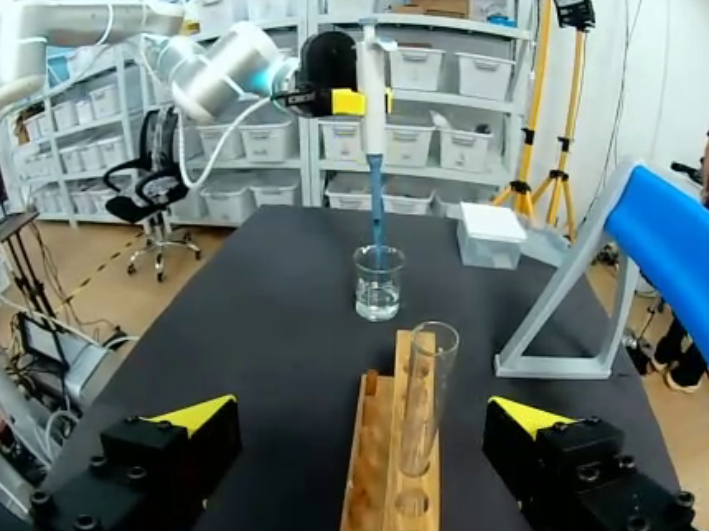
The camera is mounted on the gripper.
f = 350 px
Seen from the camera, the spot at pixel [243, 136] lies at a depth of 1.828 meters.
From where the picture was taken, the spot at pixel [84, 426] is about 0.283 meters away.
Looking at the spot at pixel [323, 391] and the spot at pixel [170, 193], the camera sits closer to the spot at pixel [323, 391].
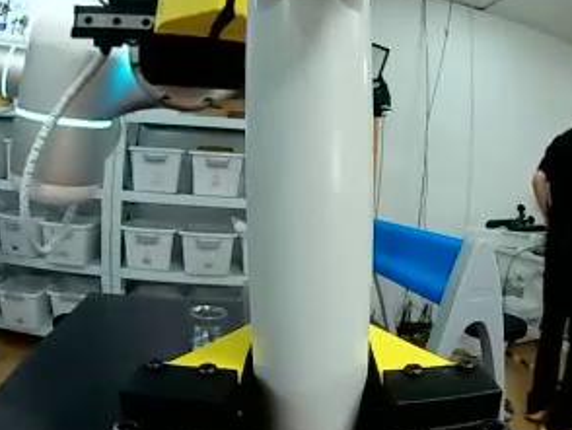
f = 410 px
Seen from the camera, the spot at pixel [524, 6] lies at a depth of 2.650 meters.
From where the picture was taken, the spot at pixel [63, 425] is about 0.409 meters away.
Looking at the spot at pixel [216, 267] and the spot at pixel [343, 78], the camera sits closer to the spot at pixel [343, 78].
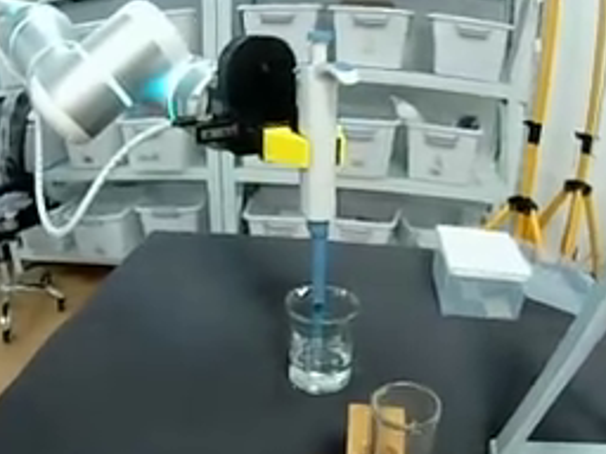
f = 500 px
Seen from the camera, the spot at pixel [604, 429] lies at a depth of 0.383 meters.
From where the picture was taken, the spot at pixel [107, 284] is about 0.633 meters away.
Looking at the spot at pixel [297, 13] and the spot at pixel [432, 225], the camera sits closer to the spot at pixel [297, 13].
